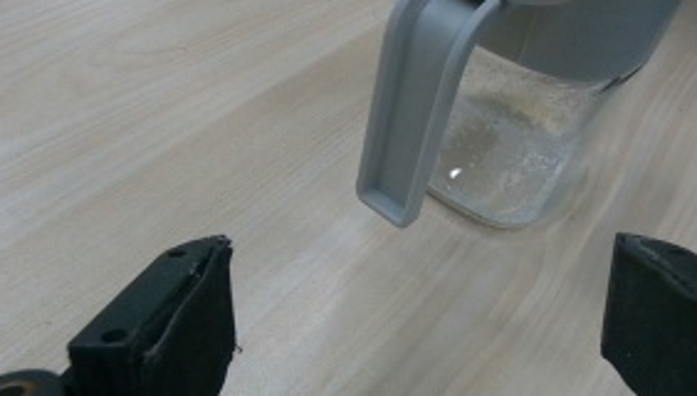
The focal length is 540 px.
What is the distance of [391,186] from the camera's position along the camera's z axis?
6.52 inches

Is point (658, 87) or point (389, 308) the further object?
point (658, 87)

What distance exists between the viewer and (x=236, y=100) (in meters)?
0.239

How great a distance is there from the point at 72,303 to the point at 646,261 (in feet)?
0.520

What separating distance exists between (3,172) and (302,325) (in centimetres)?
12.5

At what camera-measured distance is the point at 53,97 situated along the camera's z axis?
0.754ft

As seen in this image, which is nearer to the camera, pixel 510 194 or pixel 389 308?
pixel 389 308

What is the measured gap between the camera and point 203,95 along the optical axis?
0.239m

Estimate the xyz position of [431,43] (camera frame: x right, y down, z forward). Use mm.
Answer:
(21, -38, 135)

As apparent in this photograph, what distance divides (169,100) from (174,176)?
0.046m

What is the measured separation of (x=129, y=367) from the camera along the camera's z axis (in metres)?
0.064

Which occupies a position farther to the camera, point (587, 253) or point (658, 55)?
point (658, 55)

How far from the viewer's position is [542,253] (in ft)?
0.634

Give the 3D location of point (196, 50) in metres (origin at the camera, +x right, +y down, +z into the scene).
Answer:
(-0.071, -0.069, 0.261)

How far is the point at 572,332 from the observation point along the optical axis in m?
0.171

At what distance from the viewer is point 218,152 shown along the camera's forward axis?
0.217 metres

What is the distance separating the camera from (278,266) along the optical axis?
0.182 metres

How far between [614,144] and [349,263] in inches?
5.55

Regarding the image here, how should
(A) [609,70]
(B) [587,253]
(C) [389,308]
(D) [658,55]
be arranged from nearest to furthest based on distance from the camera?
(A) [609,70], (C) [389,308], (B) [587,253], (D) [658,55]

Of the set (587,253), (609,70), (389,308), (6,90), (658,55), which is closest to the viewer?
(609,70)

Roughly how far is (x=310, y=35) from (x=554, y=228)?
6.15 inches

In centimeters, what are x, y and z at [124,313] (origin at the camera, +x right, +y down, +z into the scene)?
(-2.9, 1.5, 7.2)

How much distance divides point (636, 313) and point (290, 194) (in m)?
0.139
